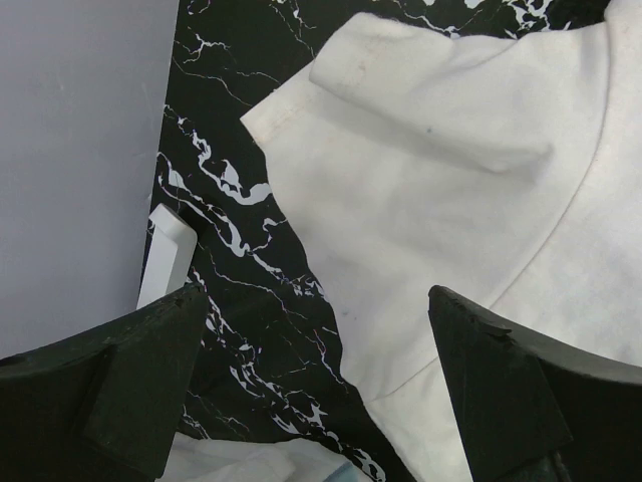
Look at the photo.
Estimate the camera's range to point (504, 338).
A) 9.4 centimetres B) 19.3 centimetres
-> A) 9.4 centimetres
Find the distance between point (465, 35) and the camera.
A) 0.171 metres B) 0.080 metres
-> A) 0.171 metres
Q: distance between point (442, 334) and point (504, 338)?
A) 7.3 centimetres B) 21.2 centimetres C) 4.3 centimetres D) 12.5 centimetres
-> C) 4.3 centimetres
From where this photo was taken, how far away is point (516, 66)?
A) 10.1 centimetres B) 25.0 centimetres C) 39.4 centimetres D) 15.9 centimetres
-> D) 15.9 centimetres
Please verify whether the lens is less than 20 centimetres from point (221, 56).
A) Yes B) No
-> B) No
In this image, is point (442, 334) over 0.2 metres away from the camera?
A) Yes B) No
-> B) No
